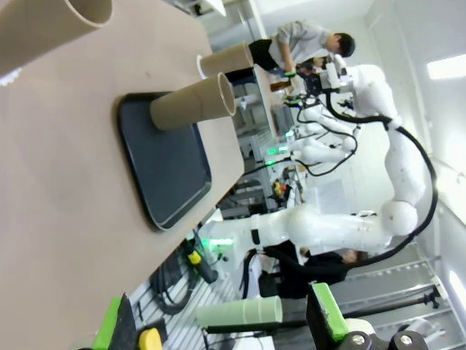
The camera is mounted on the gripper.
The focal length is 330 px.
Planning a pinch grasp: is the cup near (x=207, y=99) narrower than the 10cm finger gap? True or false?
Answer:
true
